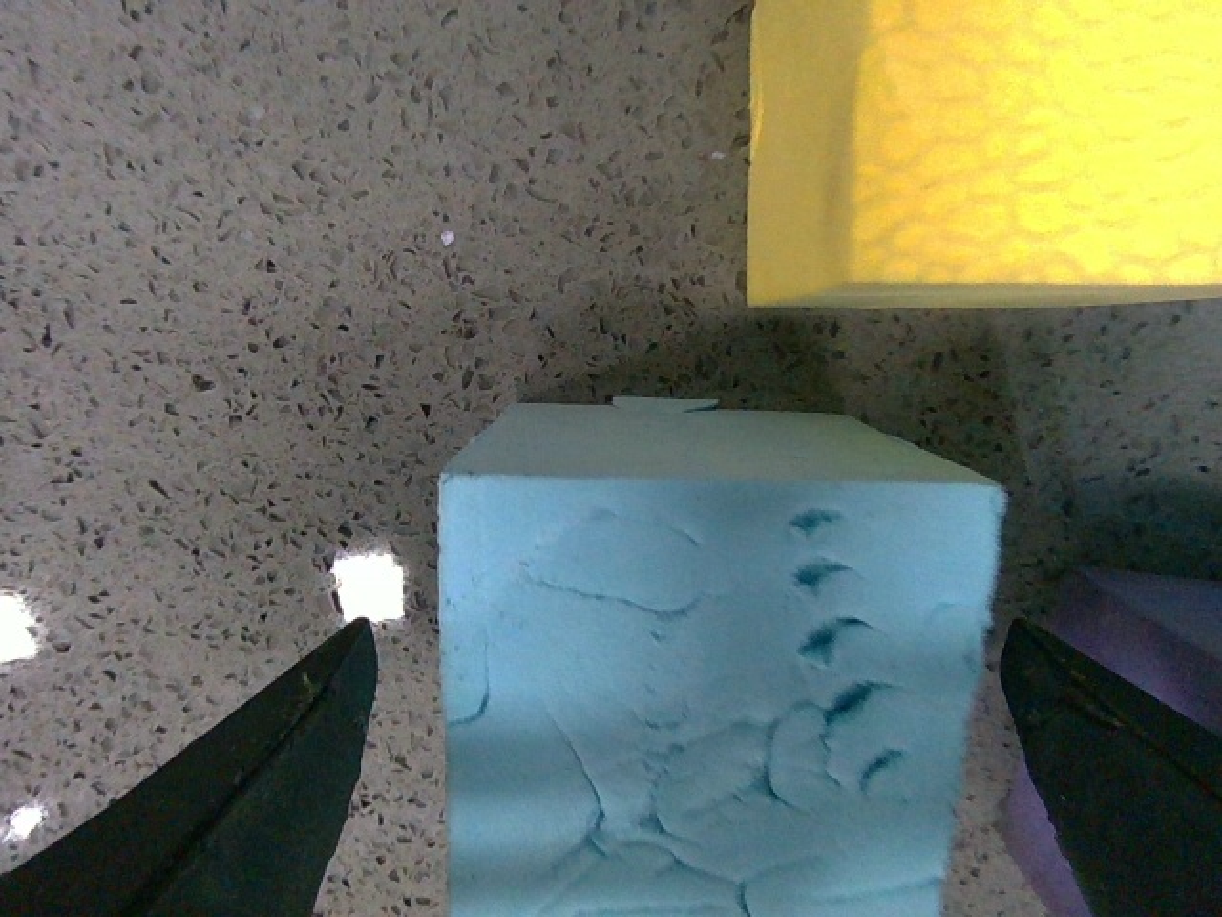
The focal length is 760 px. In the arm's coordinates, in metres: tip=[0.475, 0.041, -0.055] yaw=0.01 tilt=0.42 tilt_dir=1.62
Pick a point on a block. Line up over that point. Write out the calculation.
Block: at (715, 616)
Where the gripper would land: (671, 638)
Gap right in the image ≈ 0.003 m
Gap up in the image ≈ 0.010 m
Image right, in the arm's axes = (cos(yaw), sin(yaw)) = (cos(0.01), sin(0.01)) = (1.000, 0.010)
Image up, in the arm's axes = (-sin(yaw), cos(yaw)) = (-0.010, 1.000)
Move = gap right * image right + gap up * image up = 0.003 * (1.000, 0.010) + 0.010 * (-0.010, 1.000) = (0.003, 0.010) m
Target = tip + move = (0.475, 0.041) + (0.003, 0.010) = (0.478, 0.051) m
Length of the move = sqrt(0.003^2 + 0.010^2) = 0.010 m
Already lined up (within 0.02 m)? 0.010 < 0.02, so yes
